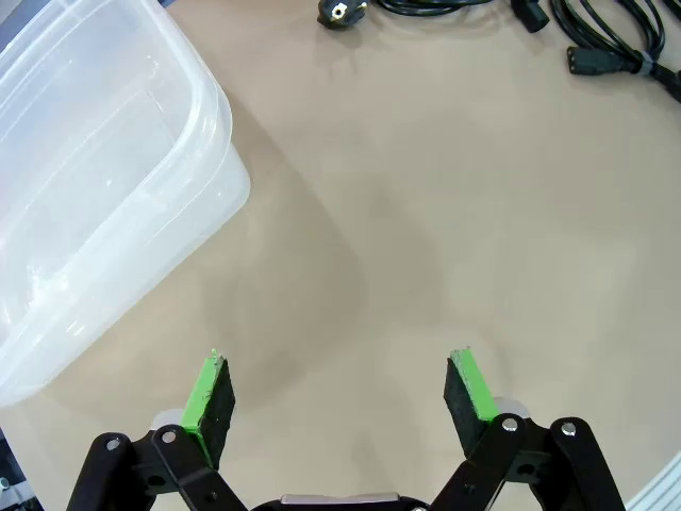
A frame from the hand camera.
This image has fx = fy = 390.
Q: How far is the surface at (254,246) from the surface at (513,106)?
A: 8.3in
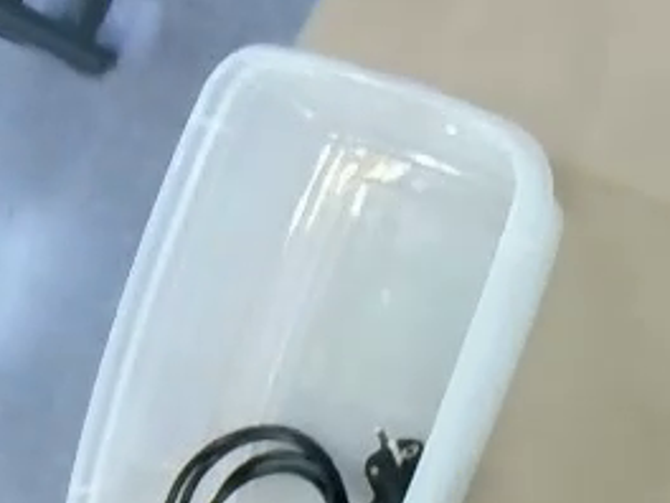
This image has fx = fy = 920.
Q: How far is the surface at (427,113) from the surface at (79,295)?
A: 64.6in
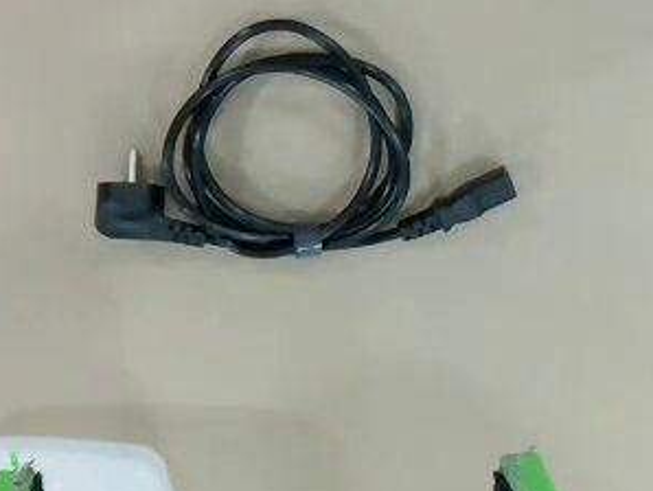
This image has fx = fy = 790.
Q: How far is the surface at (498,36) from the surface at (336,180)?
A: 4.5in
